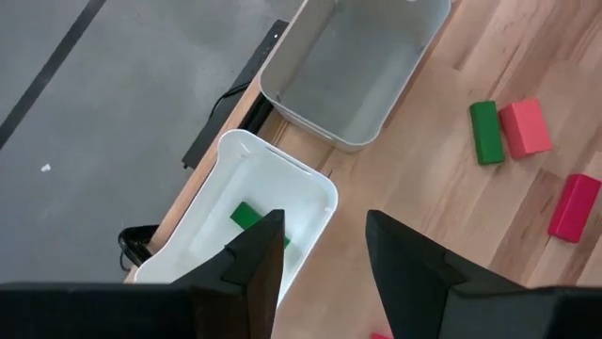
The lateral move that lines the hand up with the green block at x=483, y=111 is 203 millimeters to the right.
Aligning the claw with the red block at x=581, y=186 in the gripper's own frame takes 297 millimeters to the right and 74 millimeters down.
